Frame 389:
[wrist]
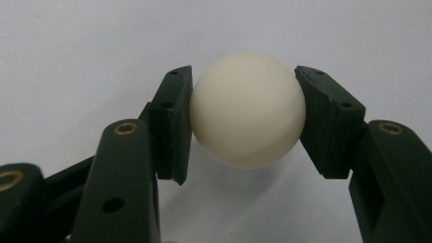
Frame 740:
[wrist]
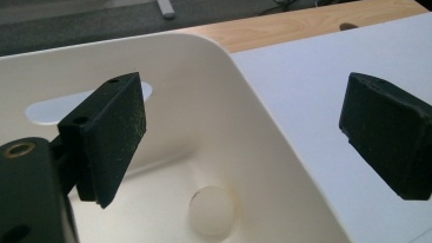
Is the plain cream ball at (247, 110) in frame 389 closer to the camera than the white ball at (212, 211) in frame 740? yes
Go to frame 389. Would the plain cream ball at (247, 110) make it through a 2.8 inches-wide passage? yes
